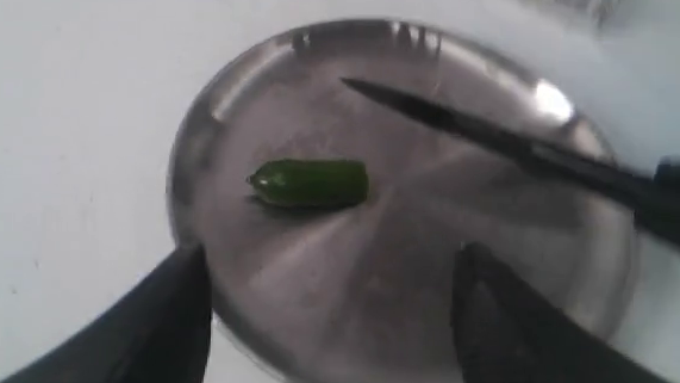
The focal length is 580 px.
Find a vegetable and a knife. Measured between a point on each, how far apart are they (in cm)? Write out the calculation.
Vegetable: at (310, 184), depth ≈ 30.5 cm
Knife: at (482, 137), depth ≈ 35.7 cm
Gap in the image plane ≈ 10.6 cm
Depth gap = 35.7 - 30.5 = 5.2 cm
Total distance = √(gap in the image plane² + depth gap²) = √(10.6² + 5.2²) = 11.8 cm
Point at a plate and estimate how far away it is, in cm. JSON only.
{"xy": [305, 335], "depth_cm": 28.0}
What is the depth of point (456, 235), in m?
0.320
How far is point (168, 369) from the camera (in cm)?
9.2
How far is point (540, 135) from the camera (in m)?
0.363
